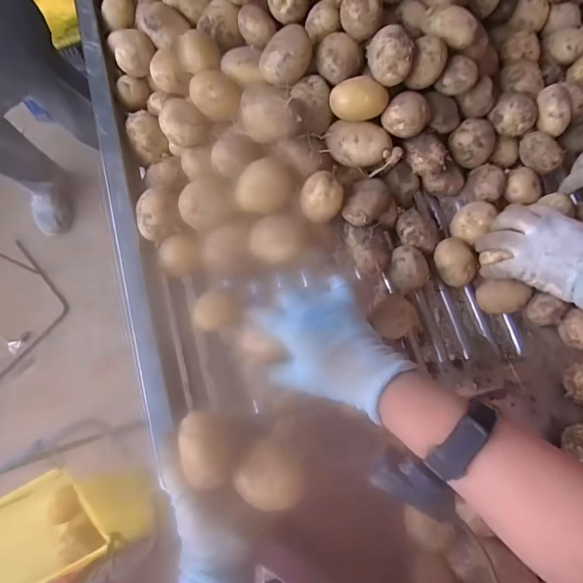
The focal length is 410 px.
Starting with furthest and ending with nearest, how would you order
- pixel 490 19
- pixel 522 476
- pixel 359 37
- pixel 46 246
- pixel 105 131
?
1. pixel 46 246
2. pixel 490 19
3. pixel 105 131
4. pixel 359 37
5. pixel 522 476

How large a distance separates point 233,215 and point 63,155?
5.022 feet

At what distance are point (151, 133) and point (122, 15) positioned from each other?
0.689ft

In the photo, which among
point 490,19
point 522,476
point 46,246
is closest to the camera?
point 522,476

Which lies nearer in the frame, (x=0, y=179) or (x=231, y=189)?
(x=231, y=189)

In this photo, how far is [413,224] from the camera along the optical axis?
528mm

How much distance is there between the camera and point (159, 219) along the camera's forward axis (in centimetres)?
49.1

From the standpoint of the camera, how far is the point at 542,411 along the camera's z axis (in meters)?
0.508

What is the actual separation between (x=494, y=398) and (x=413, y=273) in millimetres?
184

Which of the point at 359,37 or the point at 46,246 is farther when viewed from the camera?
the point at 46,246

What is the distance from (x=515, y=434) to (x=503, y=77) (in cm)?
51.0

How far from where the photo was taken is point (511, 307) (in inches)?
20.16

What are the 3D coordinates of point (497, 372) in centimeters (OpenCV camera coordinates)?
(26.2, 10.3, 51.9)

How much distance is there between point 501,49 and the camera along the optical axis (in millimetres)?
584

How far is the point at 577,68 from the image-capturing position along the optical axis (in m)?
0.597

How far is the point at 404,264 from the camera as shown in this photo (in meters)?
0.508

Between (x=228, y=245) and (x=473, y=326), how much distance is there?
0.338 m

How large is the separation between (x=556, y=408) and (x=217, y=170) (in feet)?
1.685

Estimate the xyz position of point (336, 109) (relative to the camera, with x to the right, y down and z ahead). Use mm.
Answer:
(54, -217, 485)

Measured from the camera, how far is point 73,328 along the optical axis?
1289 mm

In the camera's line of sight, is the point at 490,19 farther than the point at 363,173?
Yes

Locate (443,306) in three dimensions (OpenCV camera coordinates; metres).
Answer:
(0.205, 0.021, 0.551)

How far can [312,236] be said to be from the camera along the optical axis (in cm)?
52.1
